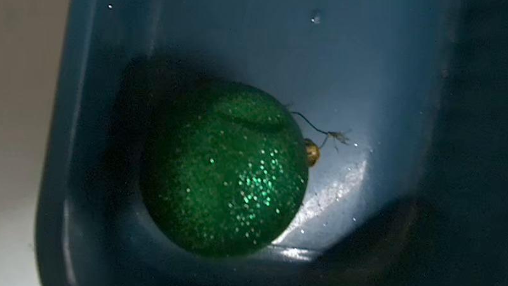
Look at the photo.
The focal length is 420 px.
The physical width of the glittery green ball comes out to 5.6 cm.
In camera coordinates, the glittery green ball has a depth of 13.3 cm.
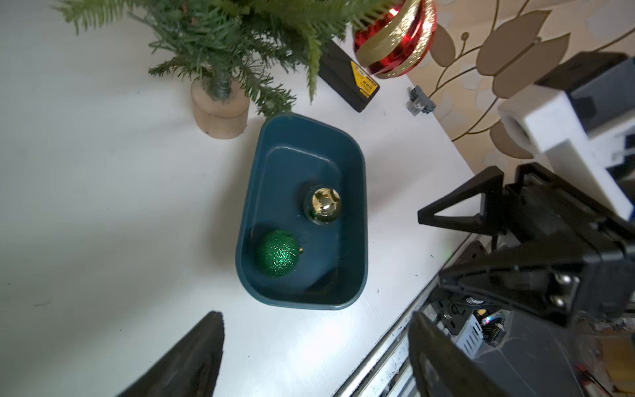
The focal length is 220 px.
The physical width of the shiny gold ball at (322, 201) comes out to 5.5 cm.
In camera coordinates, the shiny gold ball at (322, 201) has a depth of 31.6 cm.
